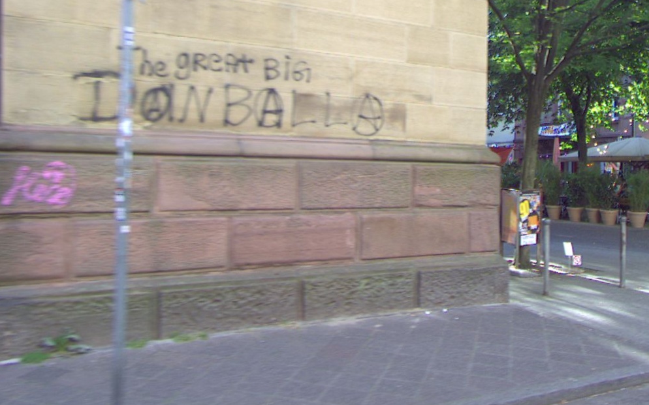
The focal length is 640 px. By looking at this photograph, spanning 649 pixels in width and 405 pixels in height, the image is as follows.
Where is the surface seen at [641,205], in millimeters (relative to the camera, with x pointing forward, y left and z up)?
(21544, -10769, -88)

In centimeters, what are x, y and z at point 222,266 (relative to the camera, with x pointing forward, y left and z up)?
(589, 92, -55)

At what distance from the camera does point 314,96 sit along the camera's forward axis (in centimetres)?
637

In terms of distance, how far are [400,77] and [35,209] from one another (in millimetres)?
3792

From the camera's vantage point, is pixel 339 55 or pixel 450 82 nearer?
pixel 339 55

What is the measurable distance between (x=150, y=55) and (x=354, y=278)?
2790mm

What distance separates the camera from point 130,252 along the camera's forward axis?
5.41 meters

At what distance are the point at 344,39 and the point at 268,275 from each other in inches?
95.0

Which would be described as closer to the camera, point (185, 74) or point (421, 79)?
point (185, 74)

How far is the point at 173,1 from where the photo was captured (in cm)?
563

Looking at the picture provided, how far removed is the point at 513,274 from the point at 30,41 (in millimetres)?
7000

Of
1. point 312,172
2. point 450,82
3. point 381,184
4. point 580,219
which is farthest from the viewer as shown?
point 580,219

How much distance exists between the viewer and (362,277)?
645 centimetres

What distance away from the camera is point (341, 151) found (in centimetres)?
638

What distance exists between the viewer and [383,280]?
21.6 ft

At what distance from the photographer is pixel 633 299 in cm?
758

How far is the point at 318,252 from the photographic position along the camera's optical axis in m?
6.32

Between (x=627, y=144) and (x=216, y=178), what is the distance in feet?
98.4

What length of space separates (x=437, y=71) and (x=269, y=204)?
2.49m

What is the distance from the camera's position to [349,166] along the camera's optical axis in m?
6.43

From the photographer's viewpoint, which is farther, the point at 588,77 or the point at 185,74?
the point at 588,77

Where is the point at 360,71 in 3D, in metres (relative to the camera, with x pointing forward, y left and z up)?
(6.57, -0.38, 1.30)

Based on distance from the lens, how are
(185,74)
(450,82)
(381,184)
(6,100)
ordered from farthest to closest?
1. (450,82)
2. (381,184)
3. (185,74)
4. (6,100)
